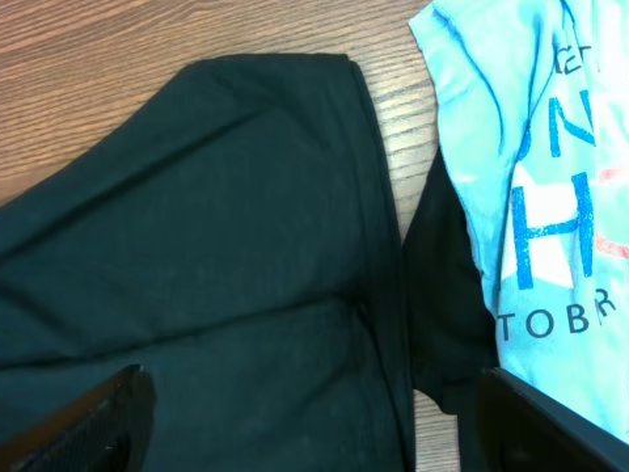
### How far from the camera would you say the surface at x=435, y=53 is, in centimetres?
26.4 centimetres

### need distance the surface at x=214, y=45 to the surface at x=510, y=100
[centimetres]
19.7 centimetres

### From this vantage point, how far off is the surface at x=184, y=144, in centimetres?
28.7 centimetres

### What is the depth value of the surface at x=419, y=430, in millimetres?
293 millimetres

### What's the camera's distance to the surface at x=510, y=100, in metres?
0.240 metres

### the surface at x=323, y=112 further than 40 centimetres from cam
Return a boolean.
false

